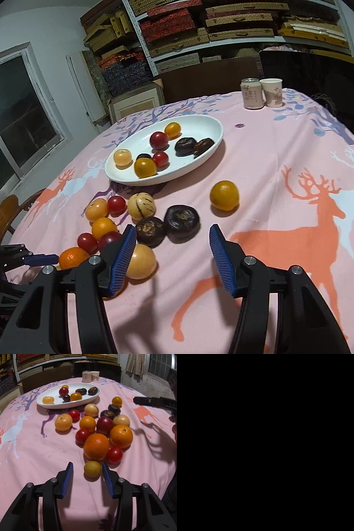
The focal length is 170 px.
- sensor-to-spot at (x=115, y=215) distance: 25.3 cm
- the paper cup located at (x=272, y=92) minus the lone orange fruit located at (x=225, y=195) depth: 20.0 cm
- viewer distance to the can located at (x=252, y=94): 40.7 cm
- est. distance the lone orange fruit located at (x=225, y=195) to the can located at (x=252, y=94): 37.8 cm
